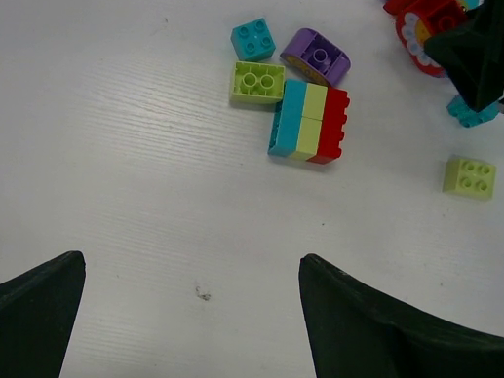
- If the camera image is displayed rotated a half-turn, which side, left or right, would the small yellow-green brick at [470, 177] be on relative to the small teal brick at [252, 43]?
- left
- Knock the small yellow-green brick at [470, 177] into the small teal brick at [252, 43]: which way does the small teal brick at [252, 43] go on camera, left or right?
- left
